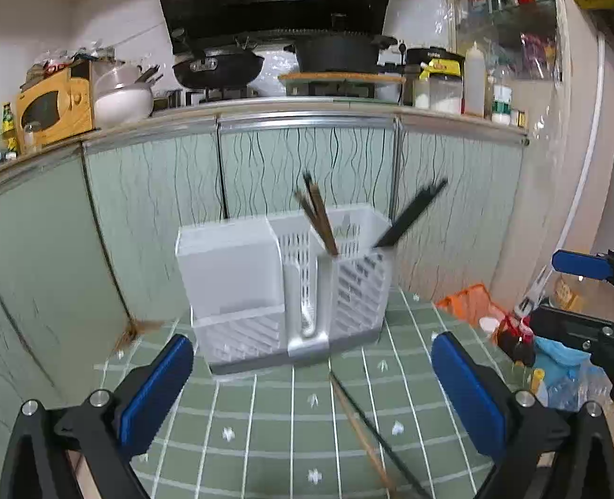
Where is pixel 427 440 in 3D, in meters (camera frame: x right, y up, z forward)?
(0.134, -0.213, 0.252)

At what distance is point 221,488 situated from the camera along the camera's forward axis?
0.206 metres

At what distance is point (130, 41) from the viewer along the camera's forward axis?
91.7 cm

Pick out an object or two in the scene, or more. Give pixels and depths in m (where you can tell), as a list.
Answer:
- green checked mat (292, 444): 0.260 m
- white plastic utensil caddy (282, 293): 0.298 m
- wok (216, 69): 0.729 m
- pot (339, 53): 0.747 m
- yellow appliance (56, 102)

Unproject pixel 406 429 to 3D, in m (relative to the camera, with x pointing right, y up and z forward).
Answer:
(0.113, -0.204, 0.269)

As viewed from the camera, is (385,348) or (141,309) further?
(141,309)

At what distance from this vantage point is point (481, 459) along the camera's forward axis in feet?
0.709

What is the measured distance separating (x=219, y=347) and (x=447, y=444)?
11.23 inches

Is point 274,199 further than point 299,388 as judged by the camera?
Yes

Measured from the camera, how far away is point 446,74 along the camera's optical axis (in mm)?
632

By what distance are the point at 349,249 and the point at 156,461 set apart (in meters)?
0.363

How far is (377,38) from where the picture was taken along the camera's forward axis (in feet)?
2.373

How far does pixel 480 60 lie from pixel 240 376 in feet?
3.191

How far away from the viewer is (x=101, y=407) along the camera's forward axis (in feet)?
0.189

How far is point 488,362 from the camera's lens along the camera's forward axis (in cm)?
33.6

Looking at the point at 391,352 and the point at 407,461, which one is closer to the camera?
the point at 407,461

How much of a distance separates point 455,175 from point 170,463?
847mm

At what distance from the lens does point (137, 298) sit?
0.881m
